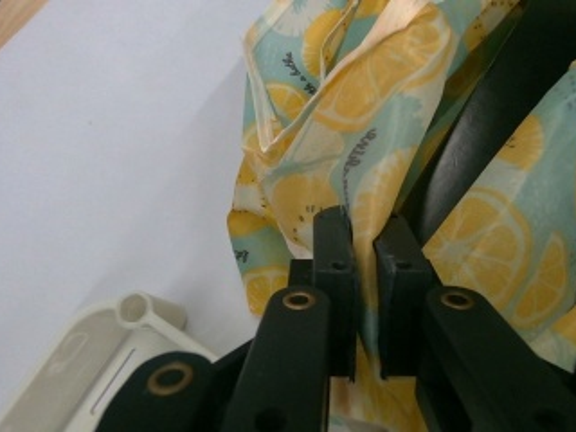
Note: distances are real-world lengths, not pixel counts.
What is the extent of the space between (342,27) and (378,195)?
98 mm

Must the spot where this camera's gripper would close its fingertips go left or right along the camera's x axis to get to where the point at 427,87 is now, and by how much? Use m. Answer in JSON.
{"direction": "right", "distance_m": 0.018}

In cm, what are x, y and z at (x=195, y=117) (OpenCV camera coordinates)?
(-5.9, -6.3, 25.4)

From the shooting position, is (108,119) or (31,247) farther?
(108,119)

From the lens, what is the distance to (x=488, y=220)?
0.382ft

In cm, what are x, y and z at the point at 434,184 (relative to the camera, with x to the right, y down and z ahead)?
(5.8, -1.3, 15.1)

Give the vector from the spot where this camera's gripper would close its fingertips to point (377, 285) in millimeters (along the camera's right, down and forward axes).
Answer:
(3, 8, -25)

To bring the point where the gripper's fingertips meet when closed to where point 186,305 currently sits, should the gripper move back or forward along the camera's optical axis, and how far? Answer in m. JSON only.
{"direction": "forward", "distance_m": 0.098}

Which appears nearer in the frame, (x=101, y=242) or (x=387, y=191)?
(x=387, y=191)

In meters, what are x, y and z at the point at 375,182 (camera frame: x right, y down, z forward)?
(0.021, -0.008, 0.094)

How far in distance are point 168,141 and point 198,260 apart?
8.3cm

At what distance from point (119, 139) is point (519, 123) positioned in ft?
0.751

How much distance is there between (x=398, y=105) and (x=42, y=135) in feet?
0.858

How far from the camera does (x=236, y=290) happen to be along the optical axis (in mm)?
208

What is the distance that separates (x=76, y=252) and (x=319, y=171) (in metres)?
0.176

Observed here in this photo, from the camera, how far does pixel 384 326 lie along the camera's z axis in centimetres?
8.0

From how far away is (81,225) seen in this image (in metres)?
0.241

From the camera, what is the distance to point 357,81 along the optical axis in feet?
0.373

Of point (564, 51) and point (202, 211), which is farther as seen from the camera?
point (202, 211)

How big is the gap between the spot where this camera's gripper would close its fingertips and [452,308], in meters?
0.047

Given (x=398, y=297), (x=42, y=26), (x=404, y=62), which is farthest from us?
(x=42, y=26)

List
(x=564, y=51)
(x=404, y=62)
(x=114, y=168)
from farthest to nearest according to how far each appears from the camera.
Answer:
(x=114, y=168) → (x=564, y=51) → (x=404, y=62)

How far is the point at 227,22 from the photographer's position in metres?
0.280

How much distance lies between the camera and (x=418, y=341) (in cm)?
7.8

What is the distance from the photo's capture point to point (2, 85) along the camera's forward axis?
0.297 metres

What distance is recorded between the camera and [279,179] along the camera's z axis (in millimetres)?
138

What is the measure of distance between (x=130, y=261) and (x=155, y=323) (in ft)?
0.220
